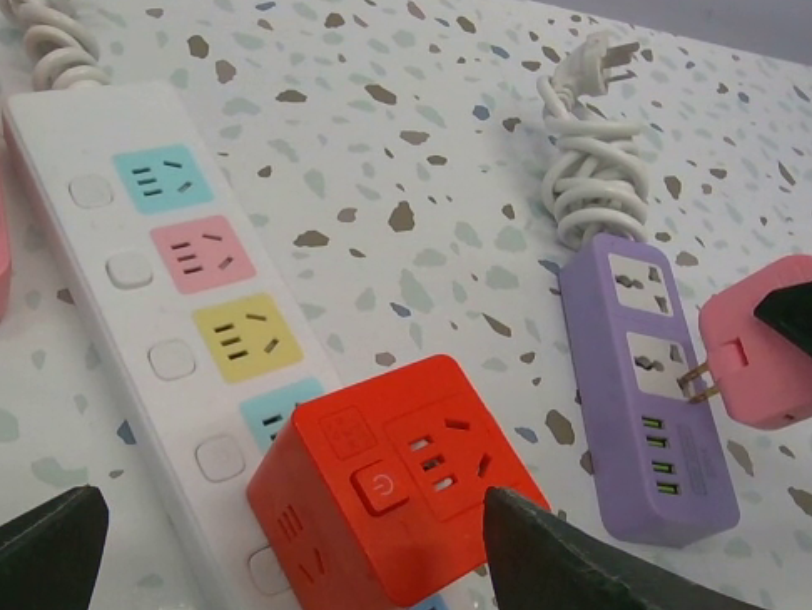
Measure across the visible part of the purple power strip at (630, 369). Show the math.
Real size ≈ 15.7 cm
Opposite edges: (594, 238), (679, 546)
Size in pixels = sqrt((679 - 594)^2 + (546 - 238)^2) = 320 px
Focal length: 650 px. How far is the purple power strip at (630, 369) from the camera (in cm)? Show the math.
Depth = focal length * real size / size in pixels = 650 * 15.7 / 320 = 31.9 cm
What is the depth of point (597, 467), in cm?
30.5
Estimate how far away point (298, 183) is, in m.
0.34
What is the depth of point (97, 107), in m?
0.28
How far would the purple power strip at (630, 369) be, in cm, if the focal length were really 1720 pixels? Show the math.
Depth = focal length * real size / size in pixels = 1720 * 15.7 / 320 = 84.4 cm
